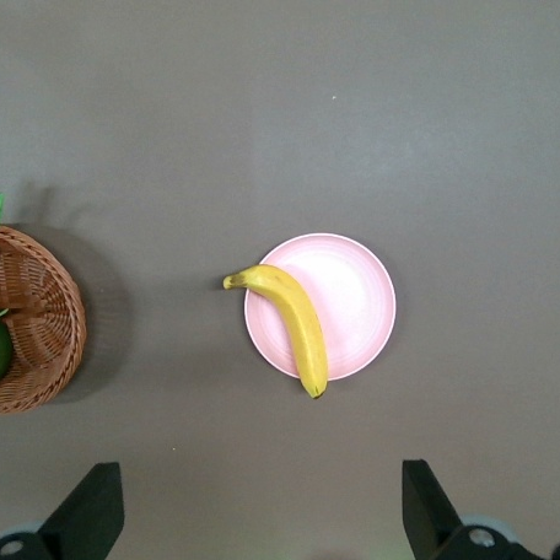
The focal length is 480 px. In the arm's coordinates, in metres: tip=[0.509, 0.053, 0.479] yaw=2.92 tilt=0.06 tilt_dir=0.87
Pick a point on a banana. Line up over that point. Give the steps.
Banana: pixel (270, 281)
Going straight down, the gripper lands at: (291, 284)
Offset right in the image ≈ -0.026 m
Offset up in the image ≈ 0.005 m
Image right, in the arm's axes = (cos(yaw), sin(yaw)) = (cos(2.92), sin(2.92)) = (-0.976, 0.220)
Image up, in the arm's axes = (-sin(yaw), cos(yaw)) = (-0.220, -0.976)
Move = offset right × image right + offset up × image up = -0.026 × (-0.976, 0.220) + 0.005 × (-0.220, -0.976) = (0.024, -0.011) m
Goal = tip + move = (0.509, 0.053) + (0.024, -0.011) = (0.533, 0.042) m
Distance to move = √(0.024² + (-0.011)²) = 0.026 m
Already lined up (within 0.02 m)? 0.026 ≥ 0.02, so no
